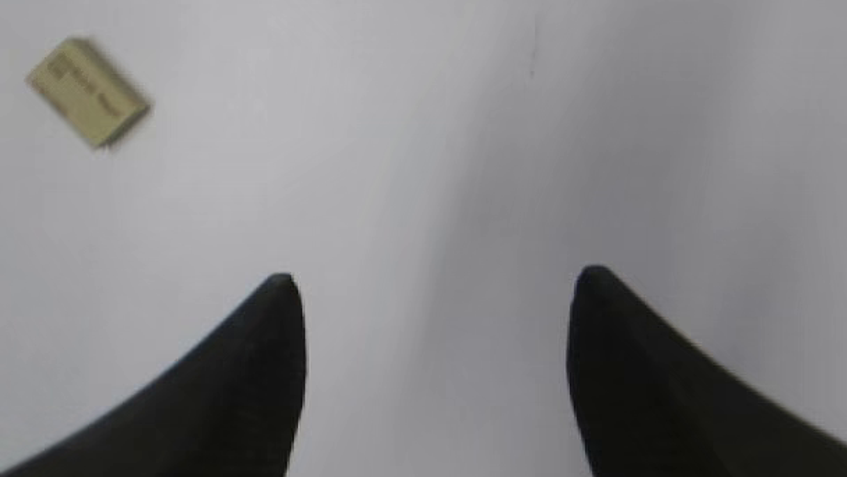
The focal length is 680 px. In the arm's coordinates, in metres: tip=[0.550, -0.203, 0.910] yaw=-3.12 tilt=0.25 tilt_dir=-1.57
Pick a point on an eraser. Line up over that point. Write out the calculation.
Eraser: at (89, 94)
Where the gripper would land: (433, 186)
Offset right in the image ≈ -0.113 m
Offset up in the image ≈ 0.034 m
Image right, in the arm's axes = (cos(yaw), sin(yaw)) = (cos(-3.12), sin(-3.12)) = (-1.000, -0.022)
Image up, in the arm's axes = (-sin(yaw), cos(yaw)) = (0.022, -1.000)
Move = offset right × image right + offset up × image up = -0.113 × (-1.000, -0.022) + 0.034 × (0.022, -1.000) = (0.114, -0.032) m
Goal = tip + move = (0.550, -0.203) + (0.114, -0.032) = (0.664, -0.235) m
Length of the move = √(0.114² + (-0.032)²) = 0.118 m
Lined up already (within 0.02 m)? 0.118 ≥ 0.02, so no
